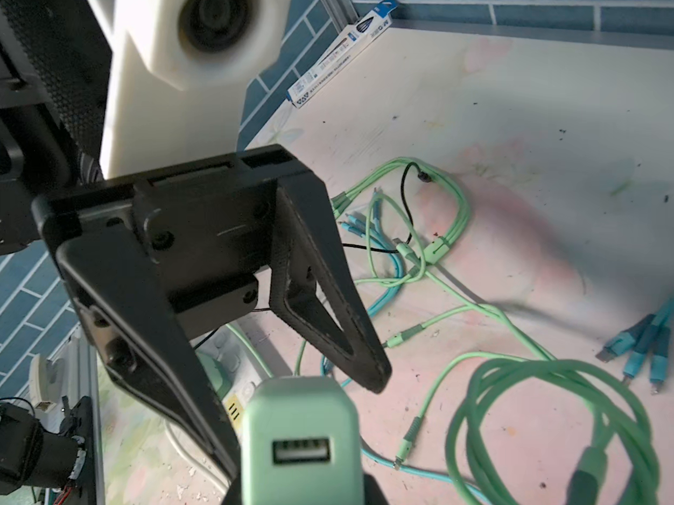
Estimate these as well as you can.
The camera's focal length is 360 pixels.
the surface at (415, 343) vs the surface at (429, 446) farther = surface at (415, 343)
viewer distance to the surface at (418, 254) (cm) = 35.4
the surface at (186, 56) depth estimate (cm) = 7.6
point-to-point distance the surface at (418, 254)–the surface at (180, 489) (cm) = 34.0
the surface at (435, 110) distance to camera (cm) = 44.4
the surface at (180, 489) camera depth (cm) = 35.8
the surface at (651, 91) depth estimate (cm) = 32.6
